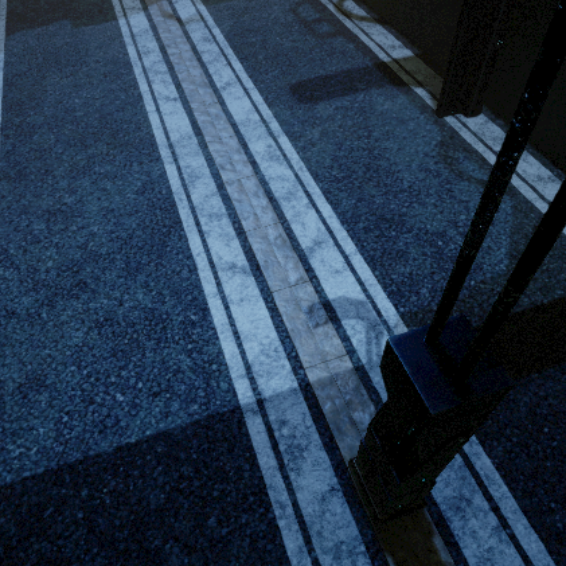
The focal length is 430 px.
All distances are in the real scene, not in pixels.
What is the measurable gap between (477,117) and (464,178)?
1807 millimetres

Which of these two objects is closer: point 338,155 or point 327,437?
point 327,437

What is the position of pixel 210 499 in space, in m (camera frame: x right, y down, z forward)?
(-0.73, 2.18, 4.06)

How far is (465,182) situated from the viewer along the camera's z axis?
7.07 metres

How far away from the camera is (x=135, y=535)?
3.87 metres

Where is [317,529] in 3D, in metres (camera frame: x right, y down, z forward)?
(0.33, 2.36, 3.83)

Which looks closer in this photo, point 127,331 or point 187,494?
point 187,494

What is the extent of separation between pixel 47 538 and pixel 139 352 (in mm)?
2174

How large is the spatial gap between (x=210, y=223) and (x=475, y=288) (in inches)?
154

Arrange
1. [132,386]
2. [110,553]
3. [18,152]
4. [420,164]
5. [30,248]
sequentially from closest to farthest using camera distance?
[110,553]
[132,386]
[30,248]
[420,164]
[18,152]

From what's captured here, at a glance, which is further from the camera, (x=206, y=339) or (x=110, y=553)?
(x=206, y=339)

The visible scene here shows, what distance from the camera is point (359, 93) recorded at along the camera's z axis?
9019 mm

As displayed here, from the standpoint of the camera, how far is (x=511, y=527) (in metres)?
3.75

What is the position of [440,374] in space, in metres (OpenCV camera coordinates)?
(0.79, 0.47, 2.12)

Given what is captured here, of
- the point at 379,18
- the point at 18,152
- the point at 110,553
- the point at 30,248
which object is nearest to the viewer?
the point at 110,553

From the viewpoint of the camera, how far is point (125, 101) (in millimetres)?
9330

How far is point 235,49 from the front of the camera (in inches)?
417

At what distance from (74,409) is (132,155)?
4936mm

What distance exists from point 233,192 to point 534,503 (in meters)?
5.80

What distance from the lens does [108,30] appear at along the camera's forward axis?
11.7 metres

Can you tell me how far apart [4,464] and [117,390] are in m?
1.36

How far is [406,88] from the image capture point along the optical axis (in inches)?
356

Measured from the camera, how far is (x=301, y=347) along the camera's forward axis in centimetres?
517
